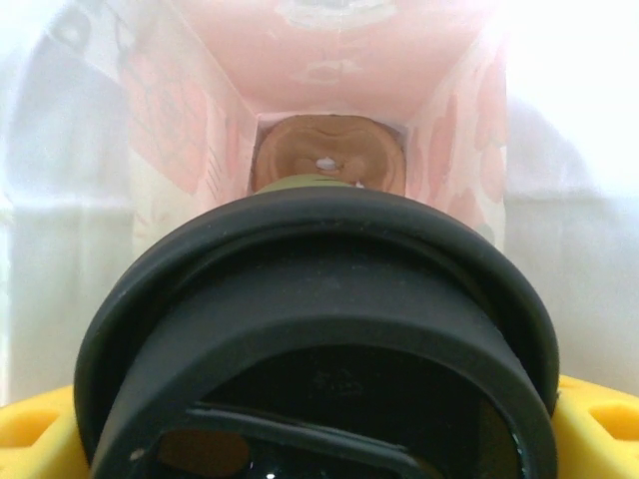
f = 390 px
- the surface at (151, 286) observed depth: 61 mm
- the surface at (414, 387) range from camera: 60 mm
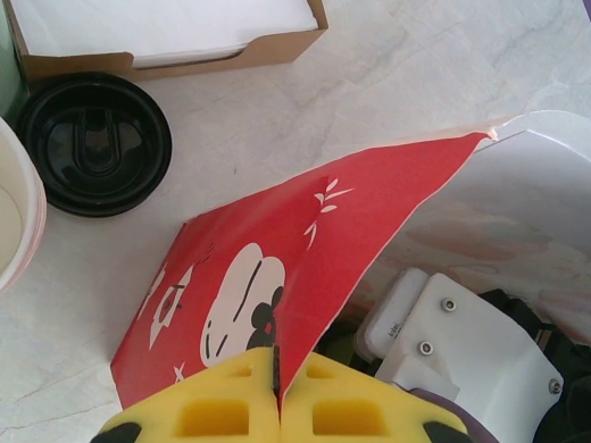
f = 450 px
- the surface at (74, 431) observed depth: 277 mm
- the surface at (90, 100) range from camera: 276 mm
